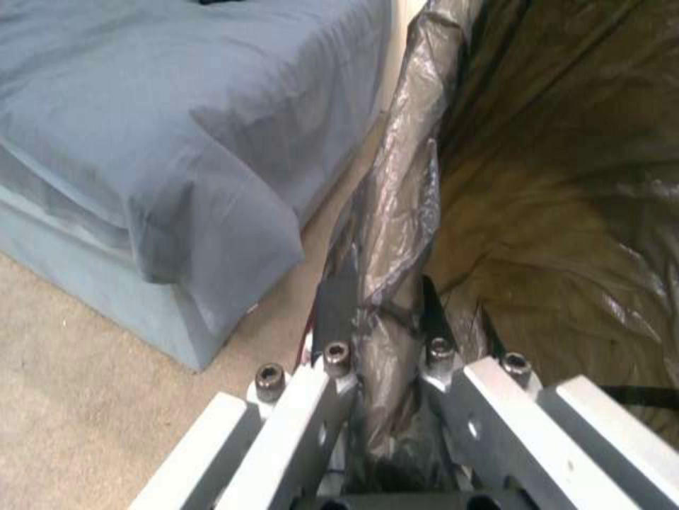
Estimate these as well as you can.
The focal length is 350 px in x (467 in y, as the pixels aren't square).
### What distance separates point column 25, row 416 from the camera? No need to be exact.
~47 cm

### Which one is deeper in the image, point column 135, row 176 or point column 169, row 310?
Point column 169, row 310

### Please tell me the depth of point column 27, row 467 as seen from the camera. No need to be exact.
~43 cm

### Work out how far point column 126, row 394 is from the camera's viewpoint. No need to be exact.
~50 cm

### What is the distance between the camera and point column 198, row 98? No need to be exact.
~37 cm

